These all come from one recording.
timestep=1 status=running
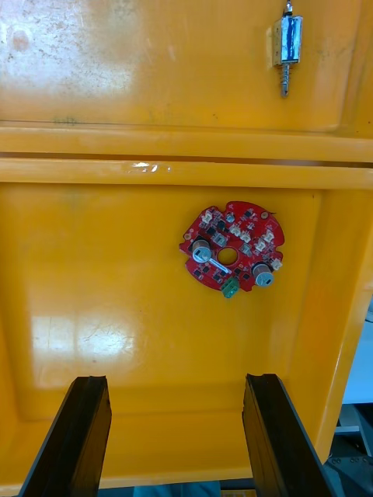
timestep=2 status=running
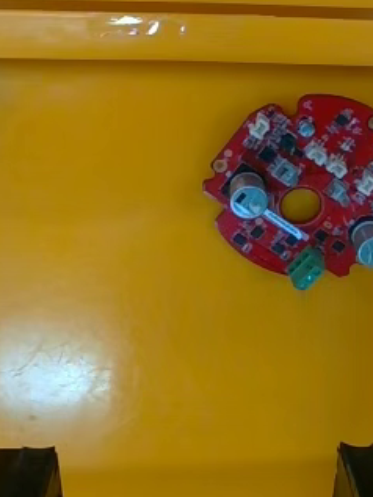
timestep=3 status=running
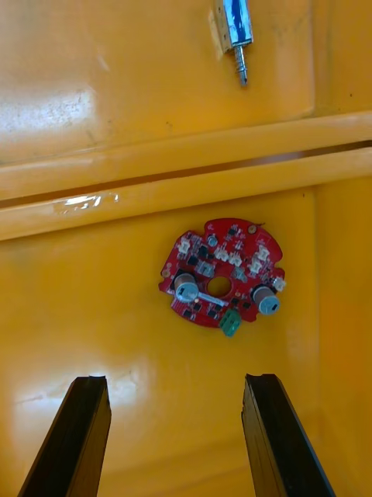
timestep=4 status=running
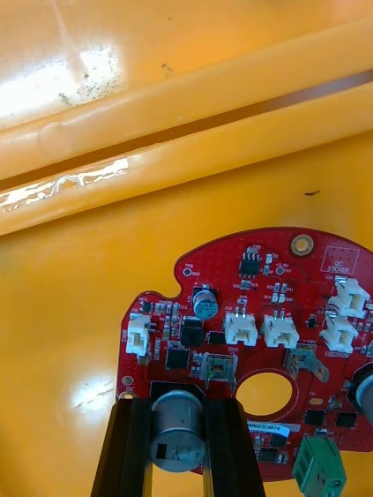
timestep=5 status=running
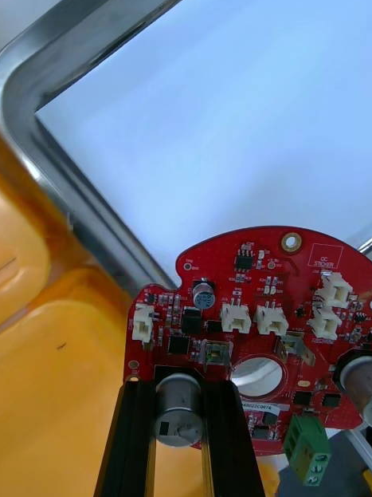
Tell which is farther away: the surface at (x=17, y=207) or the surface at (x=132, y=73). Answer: My answer is the surface at (x=132, y=73).
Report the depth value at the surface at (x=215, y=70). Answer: 195 millimetres, roughly.
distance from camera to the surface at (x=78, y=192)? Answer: 194 millimetres.
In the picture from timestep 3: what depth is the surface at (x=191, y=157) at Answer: I'd say 150 millimetres.
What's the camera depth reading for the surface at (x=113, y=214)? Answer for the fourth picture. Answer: Roughly 187 millimetres.
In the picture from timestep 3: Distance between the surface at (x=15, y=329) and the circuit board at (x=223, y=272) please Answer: It's about 159 millimetres.
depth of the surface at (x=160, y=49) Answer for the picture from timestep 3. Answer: Close to 194 millimetres.
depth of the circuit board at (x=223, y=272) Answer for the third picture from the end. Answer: Depth: 227 millimetres.
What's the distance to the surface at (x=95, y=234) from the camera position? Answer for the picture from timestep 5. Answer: 196 millimetres from the camera.
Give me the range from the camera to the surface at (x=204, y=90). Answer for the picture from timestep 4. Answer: I'd estimate 111 millimetres.
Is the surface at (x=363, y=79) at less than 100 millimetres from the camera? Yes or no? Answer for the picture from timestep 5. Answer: no
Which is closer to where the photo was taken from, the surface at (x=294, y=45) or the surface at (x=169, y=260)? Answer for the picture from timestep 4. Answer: The surface at (x=294, y=45) is in front.
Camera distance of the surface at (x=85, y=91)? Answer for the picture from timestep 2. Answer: 259 millimetres or so.
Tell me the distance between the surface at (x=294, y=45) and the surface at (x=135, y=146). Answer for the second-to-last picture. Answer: Straight line: 59 millimetres.
